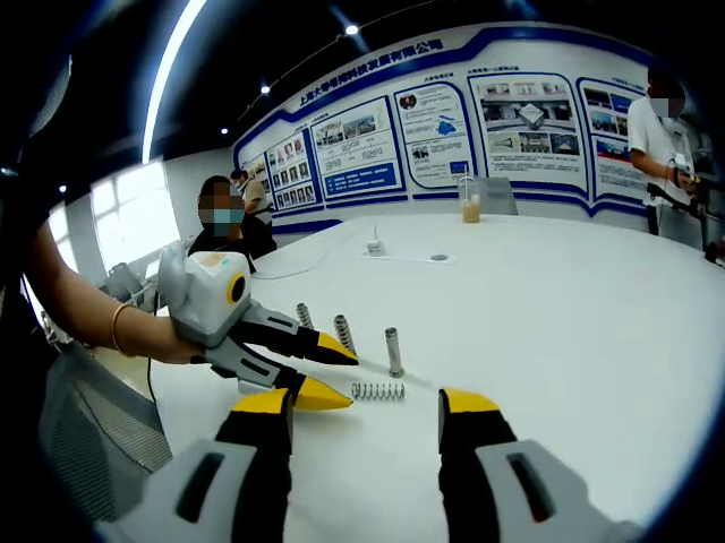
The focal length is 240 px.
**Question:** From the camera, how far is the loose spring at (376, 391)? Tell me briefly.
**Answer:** Approximately 0.22 m.

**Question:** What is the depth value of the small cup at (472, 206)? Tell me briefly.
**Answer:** That's 0.77 m.

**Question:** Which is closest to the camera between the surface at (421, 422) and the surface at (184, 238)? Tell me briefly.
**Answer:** Pretty sure it's the surface at (421, 422).

